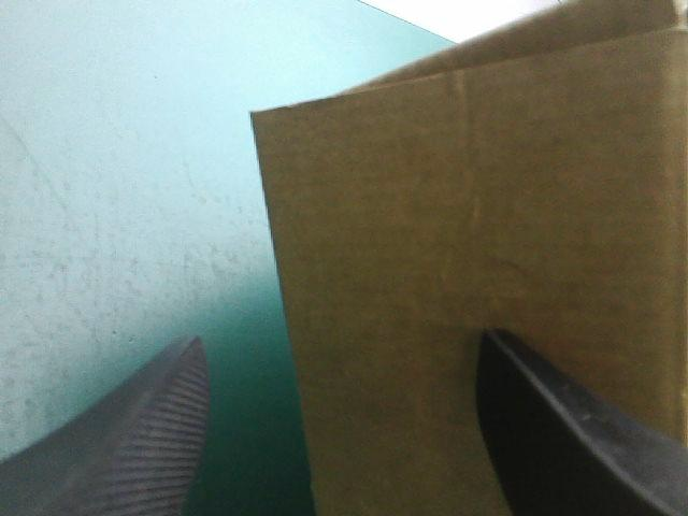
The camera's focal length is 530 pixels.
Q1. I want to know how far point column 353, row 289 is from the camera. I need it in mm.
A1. Around 138 mm.

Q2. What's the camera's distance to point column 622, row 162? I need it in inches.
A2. Around 3.9 in.

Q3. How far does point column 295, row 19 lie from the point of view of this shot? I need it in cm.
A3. Around 55.7 cm.

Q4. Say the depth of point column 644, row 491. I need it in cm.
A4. Around 6.1 cm.

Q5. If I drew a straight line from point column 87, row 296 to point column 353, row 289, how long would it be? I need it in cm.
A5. Around 23.1 cm.

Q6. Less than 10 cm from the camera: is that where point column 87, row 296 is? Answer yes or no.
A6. No.

